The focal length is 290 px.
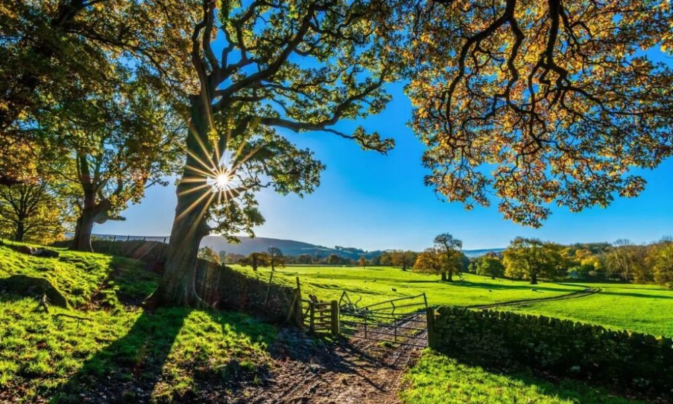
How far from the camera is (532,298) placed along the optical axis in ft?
131

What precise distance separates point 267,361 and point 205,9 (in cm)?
1346

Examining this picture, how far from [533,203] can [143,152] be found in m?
13.7

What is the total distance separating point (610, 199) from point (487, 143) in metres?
4.21

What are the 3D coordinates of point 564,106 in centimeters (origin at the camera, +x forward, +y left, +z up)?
(835, -665, 280)

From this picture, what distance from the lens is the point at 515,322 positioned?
11.7 m

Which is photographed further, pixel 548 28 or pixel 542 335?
pixel 542 335

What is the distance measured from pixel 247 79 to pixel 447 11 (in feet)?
30.4

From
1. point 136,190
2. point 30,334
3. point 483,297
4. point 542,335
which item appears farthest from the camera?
point 483,297

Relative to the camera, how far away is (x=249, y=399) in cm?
695

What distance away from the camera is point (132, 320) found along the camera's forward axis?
10039 millimetres

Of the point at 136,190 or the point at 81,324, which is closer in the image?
the point at 81,324

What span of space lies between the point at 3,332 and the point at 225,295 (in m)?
10.5

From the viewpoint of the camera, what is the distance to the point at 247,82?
13898mm

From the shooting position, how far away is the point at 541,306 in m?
32.8

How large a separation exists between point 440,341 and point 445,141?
8770mm

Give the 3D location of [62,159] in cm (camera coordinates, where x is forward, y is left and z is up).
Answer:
(838, 803, 123)

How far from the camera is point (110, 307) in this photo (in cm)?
1137

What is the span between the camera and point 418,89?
35.2 feet

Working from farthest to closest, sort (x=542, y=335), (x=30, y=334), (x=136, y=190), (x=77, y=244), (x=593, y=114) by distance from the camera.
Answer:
(x=77, y=244)
(x=136, y=190)
(x=542, y=335)
(x=593, y=114)
(x=30, y=334)

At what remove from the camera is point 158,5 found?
38.0ft

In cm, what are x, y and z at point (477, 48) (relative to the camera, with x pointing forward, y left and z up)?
(809, -398, 433)

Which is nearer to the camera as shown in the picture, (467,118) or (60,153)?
(60,153)
